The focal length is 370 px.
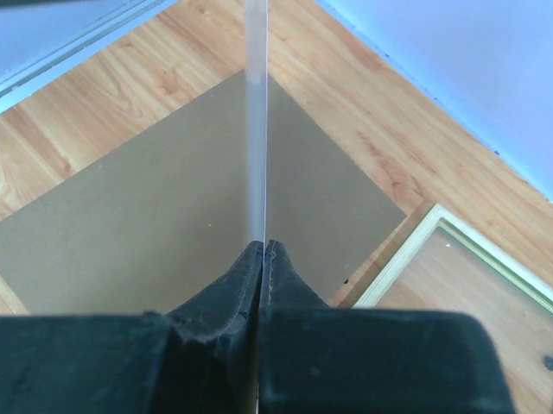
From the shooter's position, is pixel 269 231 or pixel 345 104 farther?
pixel 345 104

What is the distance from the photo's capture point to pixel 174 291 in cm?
40.8

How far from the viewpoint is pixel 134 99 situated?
493mm

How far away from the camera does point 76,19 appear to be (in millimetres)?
527

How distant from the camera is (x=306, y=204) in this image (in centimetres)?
47.2

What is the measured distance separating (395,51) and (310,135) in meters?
0.208

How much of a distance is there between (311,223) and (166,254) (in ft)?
0.582

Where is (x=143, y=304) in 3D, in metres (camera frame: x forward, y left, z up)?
(0.397, 0.142, -0.105)

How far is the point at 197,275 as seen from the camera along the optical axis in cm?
41.8

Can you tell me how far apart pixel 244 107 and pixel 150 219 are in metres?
0.196

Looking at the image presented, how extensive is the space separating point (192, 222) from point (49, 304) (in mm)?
167

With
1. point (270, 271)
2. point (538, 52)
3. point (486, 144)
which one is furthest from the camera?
point (486, 144)

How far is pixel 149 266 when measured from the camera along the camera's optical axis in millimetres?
410

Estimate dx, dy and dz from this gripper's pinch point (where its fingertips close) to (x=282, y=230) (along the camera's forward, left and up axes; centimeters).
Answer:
(30.6, -1.3, -1.2)

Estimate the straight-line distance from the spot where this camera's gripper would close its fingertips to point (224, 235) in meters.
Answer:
0.296

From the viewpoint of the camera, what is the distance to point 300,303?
0.084 meters

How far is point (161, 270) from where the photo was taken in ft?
1.350

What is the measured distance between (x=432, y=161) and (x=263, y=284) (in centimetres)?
49.2

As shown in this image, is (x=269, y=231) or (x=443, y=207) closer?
(x=269, y=231)

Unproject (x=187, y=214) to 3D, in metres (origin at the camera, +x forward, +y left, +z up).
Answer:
(0.437, 0.104, -0.009)

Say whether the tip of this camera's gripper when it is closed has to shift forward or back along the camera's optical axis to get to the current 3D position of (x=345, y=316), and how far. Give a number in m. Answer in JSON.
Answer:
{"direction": "back", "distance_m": 0.115}

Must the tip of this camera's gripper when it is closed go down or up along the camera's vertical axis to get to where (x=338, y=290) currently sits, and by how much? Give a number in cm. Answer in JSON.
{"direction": "down", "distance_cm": 8.3}

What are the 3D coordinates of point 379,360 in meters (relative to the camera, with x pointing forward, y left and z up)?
(0.032, -0.009, -0.013)

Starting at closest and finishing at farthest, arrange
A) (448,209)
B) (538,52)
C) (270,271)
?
(270,271) < (538,52) < (448,209)

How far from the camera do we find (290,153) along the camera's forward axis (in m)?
0.492

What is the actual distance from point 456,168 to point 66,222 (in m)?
0.510
